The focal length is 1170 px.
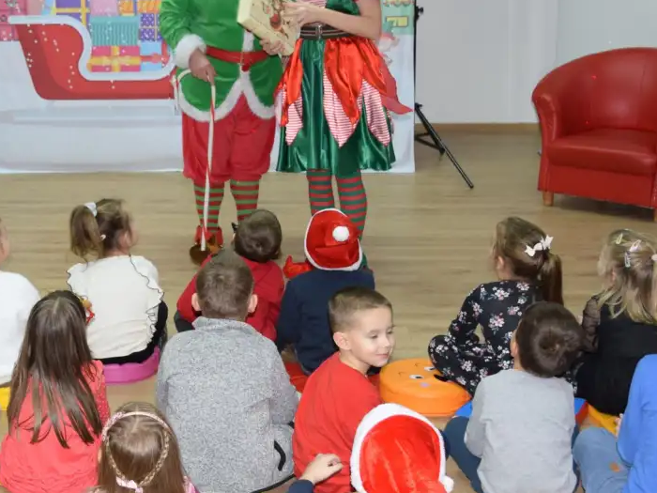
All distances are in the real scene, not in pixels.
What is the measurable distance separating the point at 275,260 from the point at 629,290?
134 cm

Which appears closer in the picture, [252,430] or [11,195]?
[252,430]

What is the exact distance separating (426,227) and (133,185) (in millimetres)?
1812

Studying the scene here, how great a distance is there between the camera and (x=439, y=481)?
7.01 feet

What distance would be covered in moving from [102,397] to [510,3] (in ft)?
18.1

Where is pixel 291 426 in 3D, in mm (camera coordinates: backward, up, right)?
(-3221, -490, -103)

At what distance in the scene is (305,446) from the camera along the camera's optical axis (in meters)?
2.89

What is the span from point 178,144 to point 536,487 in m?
4.42

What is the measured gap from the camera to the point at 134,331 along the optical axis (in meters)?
3.75

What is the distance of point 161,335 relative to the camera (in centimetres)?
397

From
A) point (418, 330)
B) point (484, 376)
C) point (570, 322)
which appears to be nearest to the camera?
point (570, 322)

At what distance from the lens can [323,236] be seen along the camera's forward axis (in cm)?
364

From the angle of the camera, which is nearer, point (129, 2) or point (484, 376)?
point (484, 376)

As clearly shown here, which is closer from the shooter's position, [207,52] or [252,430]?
[252,430]

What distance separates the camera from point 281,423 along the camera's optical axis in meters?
3.16

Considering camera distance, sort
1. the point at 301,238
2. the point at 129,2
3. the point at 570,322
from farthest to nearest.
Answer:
the point at 129,2 → the point at 301,238 → the point at 570,322

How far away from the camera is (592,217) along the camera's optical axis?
6021mm

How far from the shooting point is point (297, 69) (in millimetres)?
4658

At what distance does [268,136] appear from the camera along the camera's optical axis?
5.04 metres

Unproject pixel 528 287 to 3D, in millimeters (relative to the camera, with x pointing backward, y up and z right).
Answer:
(-3429, -116, 566)

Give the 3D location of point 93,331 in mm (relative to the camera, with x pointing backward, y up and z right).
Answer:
(-3722, -273, -755)

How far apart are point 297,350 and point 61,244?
2.05m

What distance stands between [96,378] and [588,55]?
14.1ft
